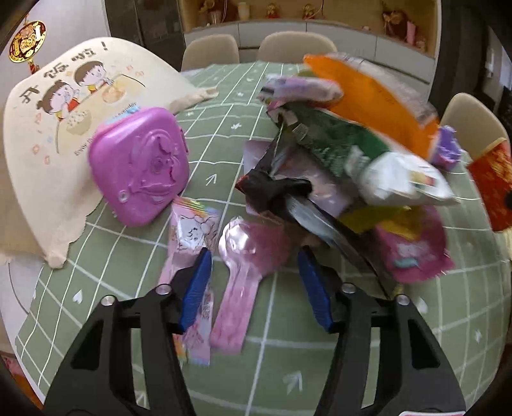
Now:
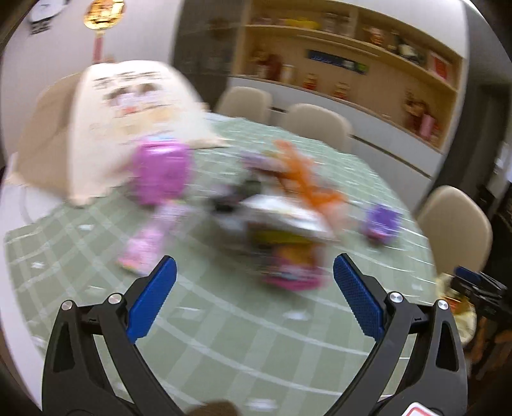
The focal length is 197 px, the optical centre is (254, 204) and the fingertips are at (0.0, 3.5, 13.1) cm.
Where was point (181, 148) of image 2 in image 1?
[153, 113]
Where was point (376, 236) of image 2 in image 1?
[443, 163]
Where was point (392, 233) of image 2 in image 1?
[455, 157]
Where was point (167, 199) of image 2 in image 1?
[168, 200]
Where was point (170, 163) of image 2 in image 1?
[149, 143]
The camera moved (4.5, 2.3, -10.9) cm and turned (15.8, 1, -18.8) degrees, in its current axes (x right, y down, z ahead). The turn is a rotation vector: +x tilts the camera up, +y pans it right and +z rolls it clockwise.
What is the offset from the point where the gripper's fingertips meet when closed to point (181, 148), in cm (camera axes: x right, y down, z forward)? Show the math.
Same point in image 1: (153, 113)
Lens distortion: too large to triangulate
Estimated depth ≈ 24.8 cm
Right of the camera ≈ -9.9 cm
Down from the camera ≈ -7.7 cm
From the fingertips = (right, down, depth) - fingertips = (-9.9, -7.7, 24.8) - (0.0, 3.5, 13.1) = (-9.9, -11.2, 11.7) cm
Between the fingers? no
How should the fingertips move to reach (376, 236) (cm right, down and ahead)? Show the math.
Same point in image 1: (443, 163)
Lens distortion: too large to triangulate
Estimated depth ≈ 27.0 cm
Right of the camera ≈ 19.7 cm
Down from the camera ≈ 5.1 cm
From the fingertips = (right, down, depth) - fingertips = (19.7, 5.1, 27.0) - (0.0, 3.5, 13.1) = (19.7, 1.6, 13.9) cm
Between the fingers? no
